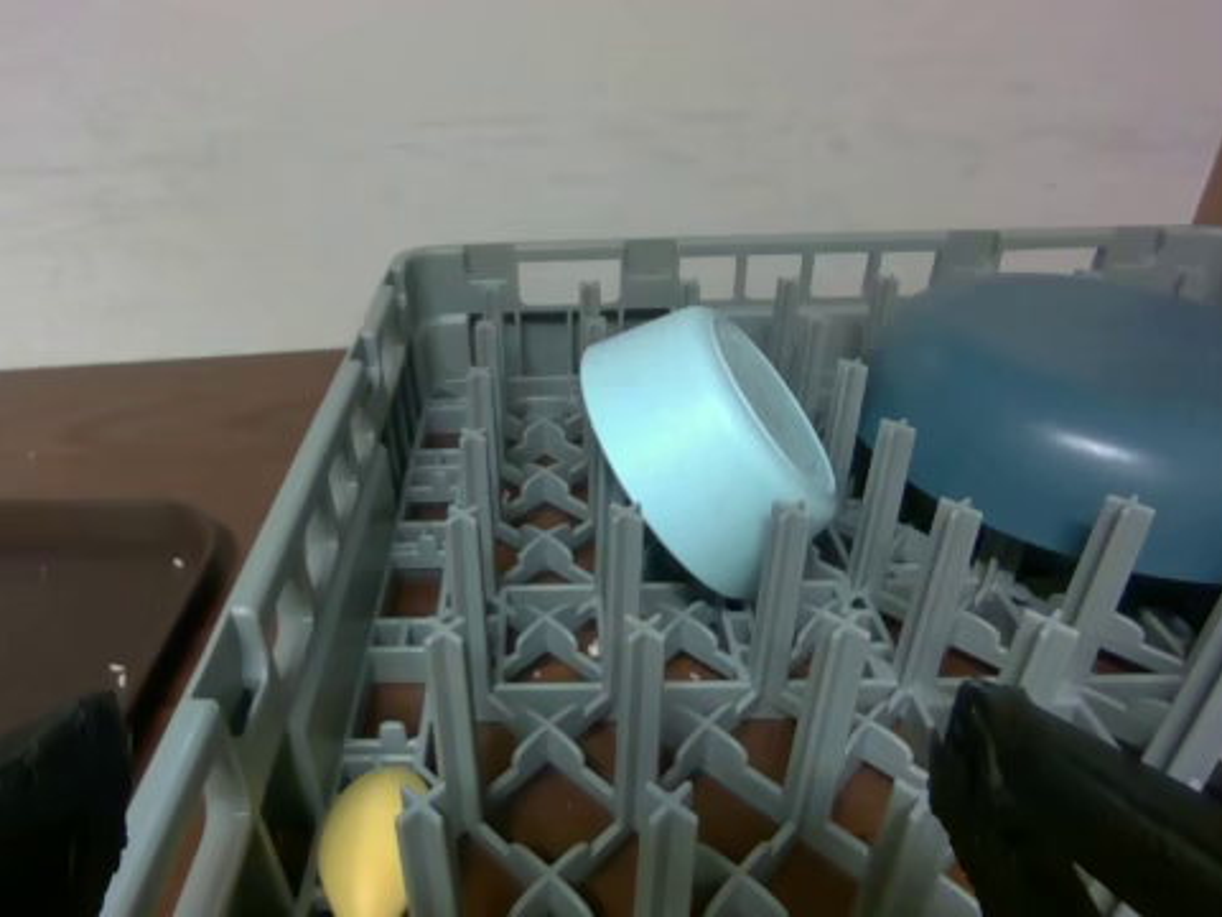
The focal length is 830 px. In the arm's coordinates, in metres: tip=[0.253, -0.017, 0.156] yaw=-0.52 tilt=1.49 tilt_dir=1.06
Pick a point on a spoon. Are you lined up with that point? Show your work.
Spoon: at (372, 839)
Spot straight below the gripper: below the picture
Offset right in the picture ≈ -0.050 m
Offset up in the picture ≈ 0.084 m
Picture right, in the arm's axes = (cos(yaw), sin(yaw)) = (cos(-0.52), sin(-0.52)) = (0.868, -0.497)
Picture up, in the arm's axes = (-sin(yaw), cos(yaw)) = (0.497, 0.868)
Move = offset right * picture right + offset up * picture up = -0.050 * (0.868, -0.497) + 0.084 * (0.497, 0.868) = (-0.002, 0.098) m
Goal = tip + move = (0.253, -0.017) + (-0.002, 0.098) = (0.251, 0.081) m
Distance to move = sqrt((-0.002)^2 + 0.098^2) = 0.098 m
Lined up (within 0.02 m)? 0.098 >= 0.02, so no
